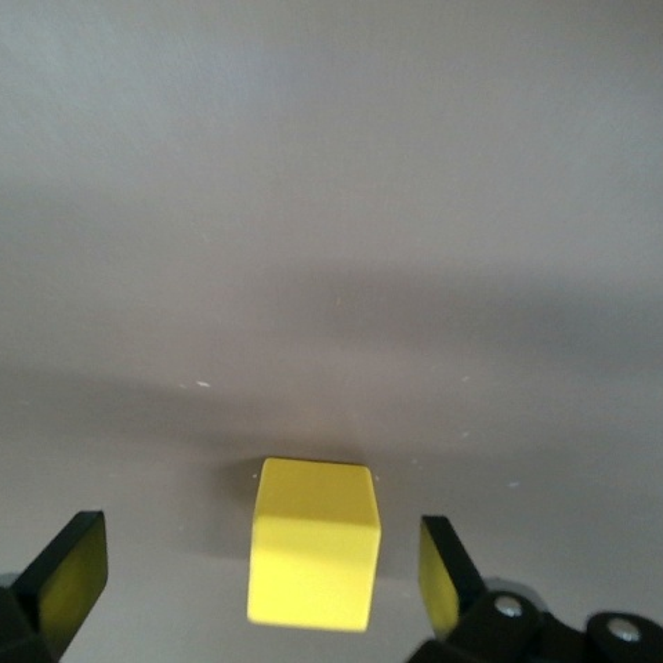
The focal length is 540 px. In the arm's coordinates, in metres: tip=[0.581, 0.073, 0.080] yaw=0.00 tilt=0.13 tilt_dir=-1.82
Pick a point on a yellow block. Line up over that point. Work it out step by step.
Yellow block: at (315, 542)
Spot straight below the gripper: (283, 420)
Gap right in the picture ≈ 0.014 m
Gap up in the picture ≈ -0.028 m
Picture right, in the arm's axes = (cos(yaw), sin(yaw)) = (cos(0.00), sin(0.00)) = (1.000, 0.000)
Picture up, in the arm's axes = (-sin(yaw), cos(yaw)) = (0.000, 1.000)
Move = gap right * picture right + gap up * picture up = 0.014 * (1.000, 0.000) + (-0.028) * (0.000, 1.000) = (0.014, -0.028) m
Goal = tip + move = (0.581, 0.073) + (0.014, -0.028) = (0.595, 0.045) m
Length of the move = sqrt(0.014^2 + (-0.028)^2) = 0.031 m
Already lined up (within 0.02 m)? 0.031 >= 0.02, so no
